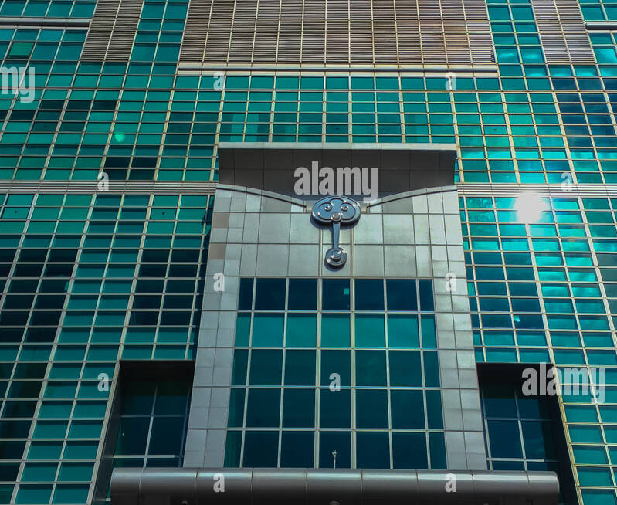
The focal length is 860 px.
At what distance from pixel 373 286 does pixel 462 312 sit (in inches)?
143

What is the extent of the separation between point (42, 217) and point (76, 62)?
12.1 metres

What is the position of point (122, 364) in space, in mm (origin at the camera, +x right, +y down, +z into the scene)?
(-7189, 4334, 33850)

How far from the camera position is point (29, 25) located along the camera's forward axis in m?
49.6

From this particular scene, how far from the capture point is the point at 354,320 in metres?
32.7

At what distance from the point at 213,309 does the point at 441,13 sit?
26.3 m

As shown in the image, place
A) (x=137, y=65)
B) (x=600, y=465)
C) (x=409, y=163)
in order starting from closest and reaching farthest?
1. (x=600, y=465)
2. (x=409, y=163)
3. (x=137, y=65)

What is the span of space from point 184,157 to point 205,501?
20.1m

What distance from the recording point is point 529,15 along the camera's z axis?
163 feet

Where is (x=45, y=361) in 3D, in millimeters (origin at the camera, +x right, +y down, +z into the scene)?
(-10070, 4169, 33591)

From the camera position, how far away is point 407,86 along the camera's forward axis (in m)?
46.1

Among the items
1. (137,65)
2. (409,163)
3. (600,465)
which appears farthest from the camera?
(137,65)

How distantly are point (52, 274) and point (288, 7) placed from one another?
23798mm

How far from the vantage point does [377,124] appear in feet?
144

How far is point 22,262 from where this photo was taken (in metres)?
37.1

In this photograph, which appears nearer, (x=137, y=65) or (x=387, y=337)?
(x=387, y=337)

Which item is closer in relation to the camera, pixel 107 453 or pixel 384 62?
pixel 107 453

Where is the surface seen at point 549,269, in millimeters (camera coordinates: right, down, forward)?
(10315, 744, 36717)

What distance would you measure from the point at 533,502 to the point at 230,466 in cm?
963

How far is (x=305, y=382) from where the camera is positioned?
30.8 m

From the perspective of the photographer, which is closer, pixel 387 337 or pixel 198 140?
pixel 387 337

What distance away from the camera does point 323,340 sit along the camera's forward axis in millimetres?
32059

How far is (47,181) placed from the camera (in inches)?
1614
